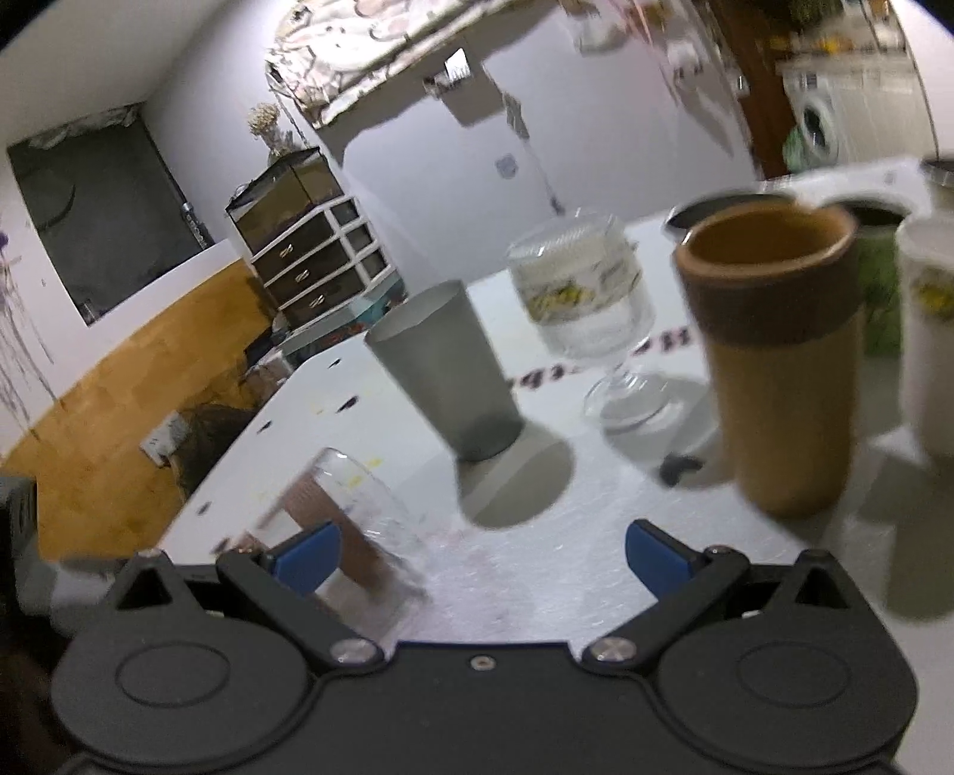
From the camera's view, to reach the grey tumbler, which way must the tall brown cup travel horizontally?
left
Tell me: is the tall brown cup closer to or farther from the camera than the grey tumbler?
closer
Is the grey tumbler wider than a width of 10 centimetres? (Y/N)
N
